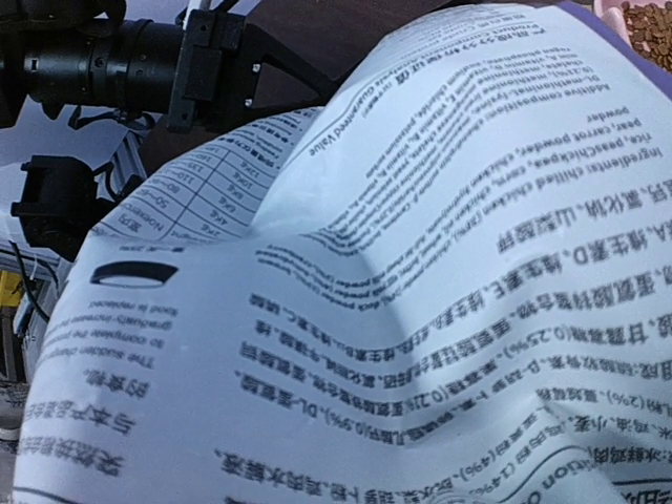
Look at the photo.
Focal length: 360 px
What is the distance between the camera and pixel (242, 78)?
That's 7.0 in.
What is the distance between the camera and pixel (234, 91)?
That's 7.0 in.
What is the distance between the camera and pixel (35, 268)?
That's 18.1 in.
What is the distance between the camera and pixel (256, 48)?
That's 6.8 in.
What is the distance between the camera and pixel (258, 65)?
That's 7.1 in.
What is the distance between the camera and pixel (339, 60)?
That's 11.6 in.
